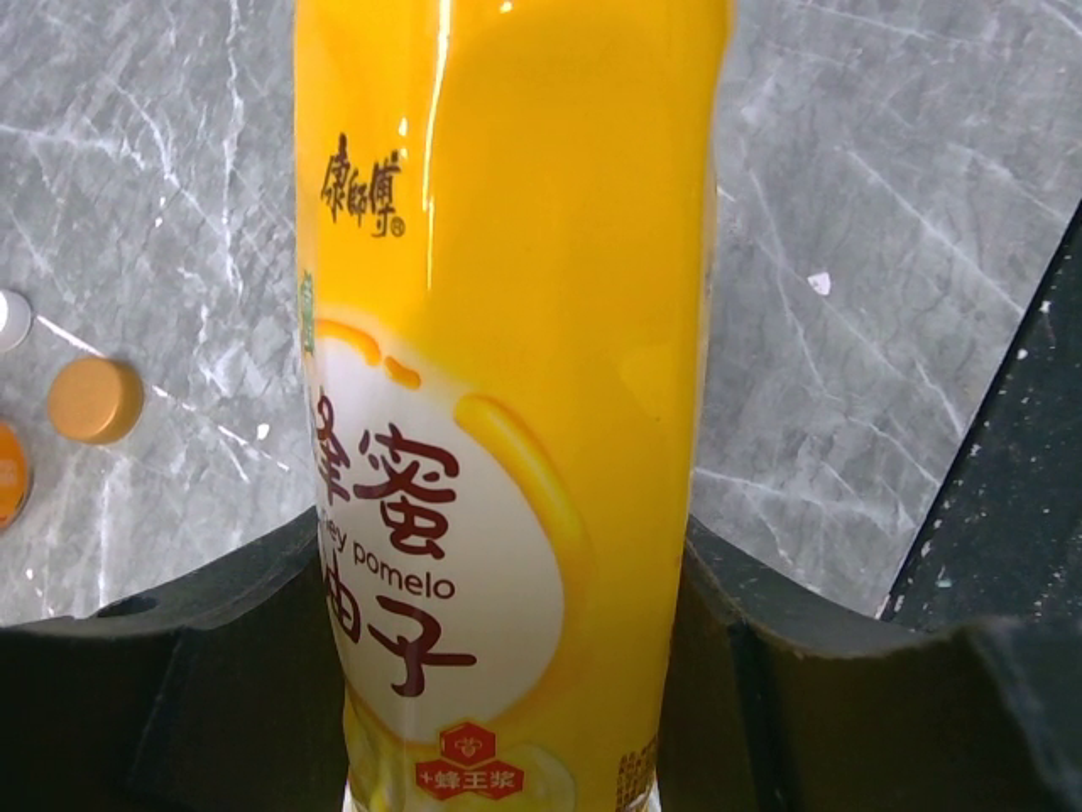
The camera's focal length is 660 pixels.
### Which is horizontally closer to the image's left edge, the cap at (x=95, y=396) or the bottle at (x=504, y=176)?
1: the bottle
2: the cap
2

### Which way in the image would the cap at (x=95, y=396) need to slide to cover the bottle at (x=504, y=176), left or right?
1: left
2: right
2

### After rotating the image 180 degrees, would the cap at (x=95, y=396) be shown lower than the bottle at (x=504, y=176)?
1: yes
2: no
2

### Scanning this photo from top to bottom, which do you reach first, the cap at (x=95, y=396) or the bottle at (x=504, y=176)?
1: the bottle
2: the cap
1

